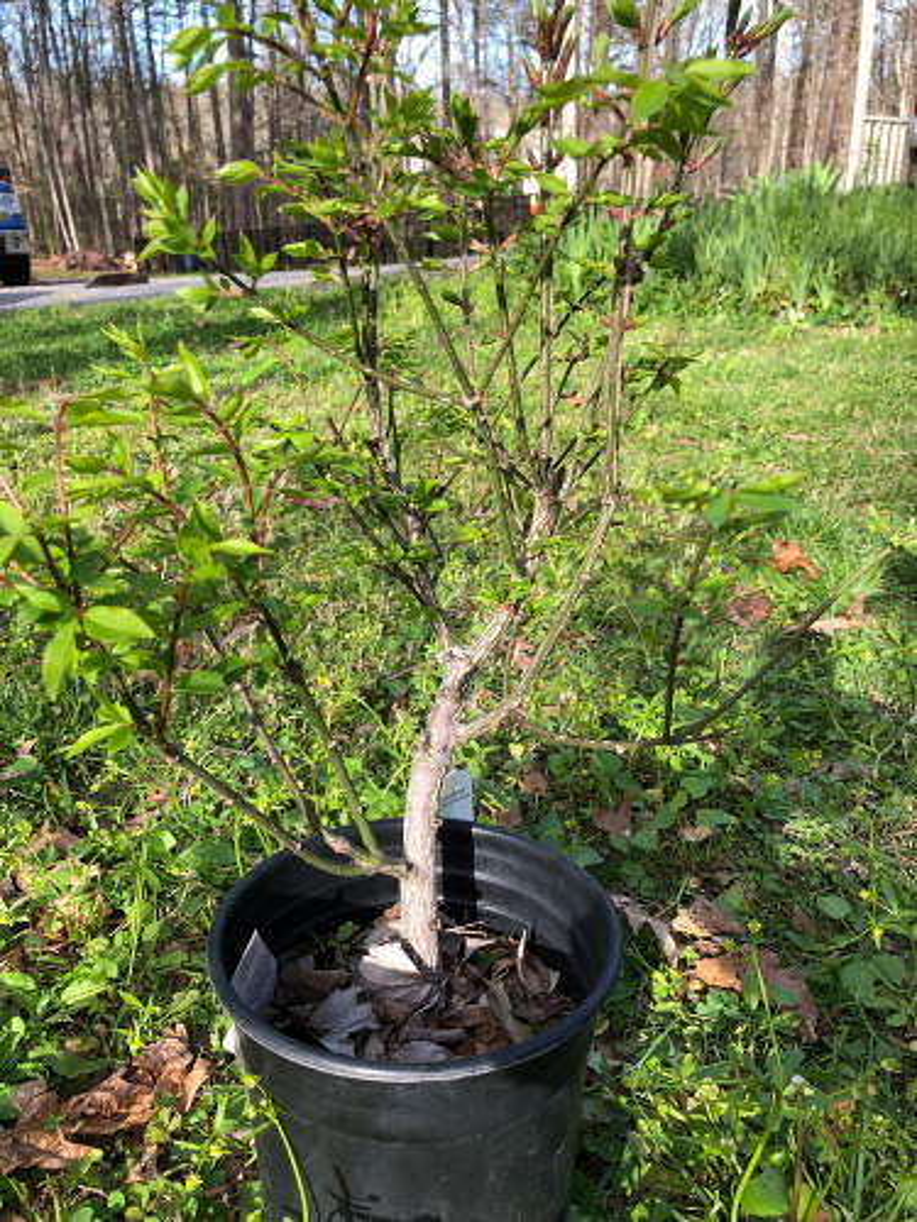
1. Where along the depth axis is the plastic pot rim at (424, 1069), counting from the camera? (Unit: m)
0.836 m
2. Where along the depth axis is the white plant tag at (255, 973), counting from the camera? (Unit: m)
0.983 m
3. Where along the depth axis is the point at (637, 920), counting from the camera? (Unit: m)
1.293 m
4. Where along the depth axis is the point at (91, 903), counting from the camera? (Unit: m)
1.289 m
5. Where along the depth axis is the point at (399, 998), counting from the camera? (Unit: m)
1.042 m
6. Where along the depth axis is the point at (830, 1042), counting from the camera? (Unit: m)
1.167 m
